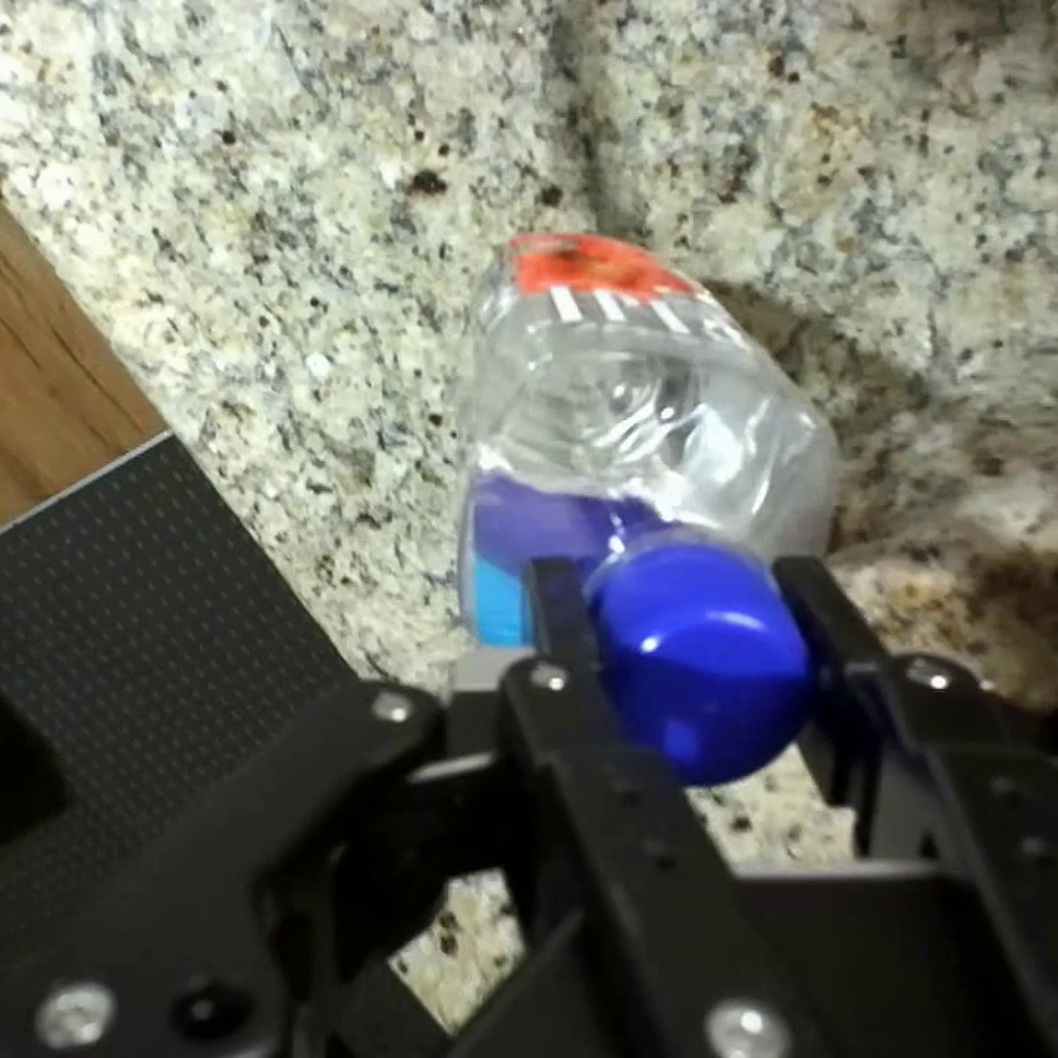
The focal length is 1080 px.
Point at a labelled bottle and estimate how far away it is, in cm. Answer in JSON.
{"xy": [654, 457], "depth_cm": 17.3}
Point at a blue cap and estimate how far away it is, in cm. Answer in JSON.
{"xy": [707, 673], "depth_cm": 13.6}
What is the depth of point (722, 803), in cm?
33.4
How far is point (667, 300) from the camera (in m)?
0.210
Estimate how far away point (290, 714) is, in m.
1.488
